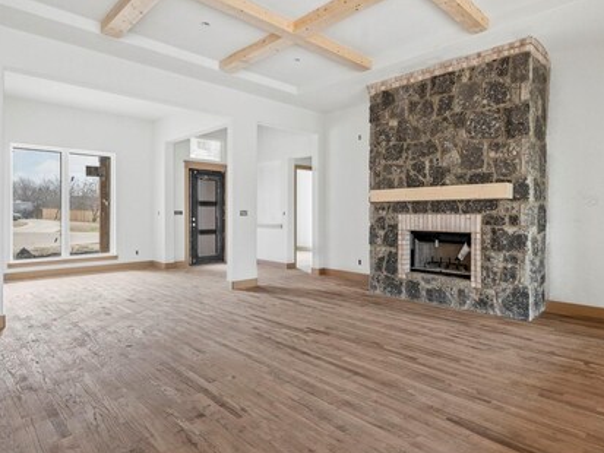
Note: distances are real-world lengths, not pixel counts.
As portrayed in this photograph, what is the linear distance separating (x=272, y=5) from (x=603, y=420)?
14.0 feet

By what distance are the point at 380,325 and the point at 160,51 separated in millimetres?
4064

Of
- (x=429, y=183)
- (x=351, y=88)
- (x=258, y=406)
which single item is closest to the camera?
(x=258, y=406)

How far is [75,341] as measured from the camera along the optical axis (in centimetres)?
400

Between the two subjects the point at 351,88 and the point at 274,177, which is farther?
the point at 274,177

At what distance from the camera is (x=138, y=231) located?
908 cm

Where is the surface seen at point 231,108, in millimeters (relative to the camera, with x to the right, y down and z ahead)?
(-1011, -1795, 6236)

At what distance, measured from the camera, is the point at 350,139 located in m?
7.02

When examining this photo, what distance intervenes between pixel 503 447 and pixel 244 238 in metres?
4.97

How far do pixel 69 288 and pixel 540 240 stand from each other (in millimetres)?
6833

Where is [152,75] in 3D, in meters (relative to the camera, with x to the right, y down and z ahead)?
(-1.87, -1.97, 5.47)

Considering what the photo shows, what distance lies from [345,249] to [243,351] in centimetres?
393

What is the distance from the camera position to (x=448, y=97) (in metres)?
4.74

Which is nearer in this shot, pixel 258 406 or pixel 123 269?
pixel 258 406

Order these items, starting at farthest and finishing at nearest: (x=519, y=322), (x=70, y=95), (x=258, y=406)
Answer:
1. (x=70, y=95)
2. (x=519, y=322)
3. (x=258, y=406)

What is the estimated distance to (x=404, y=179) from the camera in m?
5.34

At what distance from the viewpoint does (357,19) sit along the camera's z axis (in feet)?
13.4

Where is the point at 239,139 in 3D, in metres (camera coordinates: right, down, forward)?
(-0.91, -1.35, 6.31)

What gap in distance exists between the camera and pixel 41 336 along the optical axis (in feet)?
13.8

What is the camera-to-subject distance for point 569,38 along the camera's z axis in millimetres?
3904

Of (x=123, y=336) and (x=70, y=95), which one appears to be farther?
(x=70, y=95)

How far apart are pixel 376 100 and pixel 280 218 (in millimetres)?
3860

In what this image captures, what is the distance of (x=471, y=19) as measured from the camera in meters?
3.63
